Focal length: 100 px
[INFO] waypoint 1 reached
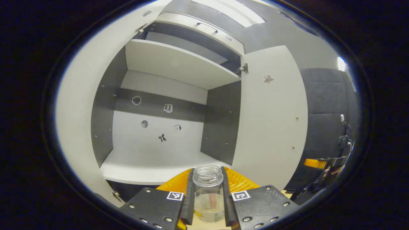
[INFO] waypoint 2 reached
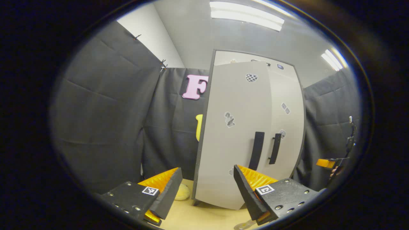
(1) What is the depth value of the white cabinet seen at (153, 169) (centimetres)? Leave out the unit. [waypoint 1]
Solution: 29.1
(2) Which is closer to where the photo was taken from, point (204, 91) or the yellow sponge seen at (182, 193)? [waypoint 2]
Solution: yellow sponge seen at (182, 193)
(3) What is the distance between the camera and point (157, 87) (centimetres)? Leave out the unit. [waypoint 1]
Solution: 46.9
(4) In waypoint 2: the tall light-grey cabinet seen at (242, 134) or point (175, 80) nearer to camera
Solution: tall light-grey cabinet seen at (242, 134)
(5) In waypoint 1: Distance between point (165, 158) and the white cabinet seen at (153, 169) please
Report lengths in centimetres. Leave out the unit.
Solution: 13.3
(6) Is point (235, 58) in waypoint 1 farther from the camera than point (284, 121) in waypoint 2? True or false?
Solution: true
